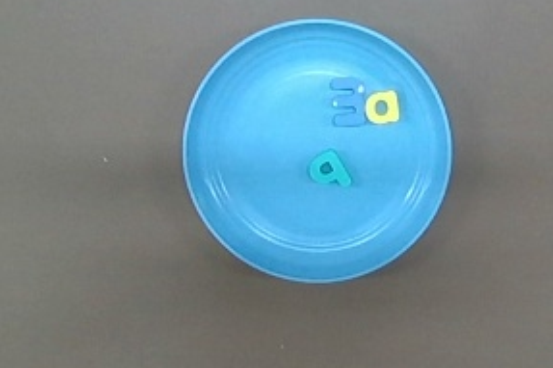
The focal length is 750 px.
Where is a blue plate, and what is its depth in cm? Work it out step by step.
Pixel: (251, 193)
Opposite edges: (182, 151), (451, 151)
Apparent size = 451 - 182 = 269 px
Real size ~ 19.9 cm
Depth = focal length * real size / apparent size = 750 * 19.9 / 269 = 55.5 cm
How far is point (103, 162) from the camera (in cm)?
57.2
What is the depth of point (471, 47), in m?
0.57
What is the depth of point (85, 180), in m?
0.57
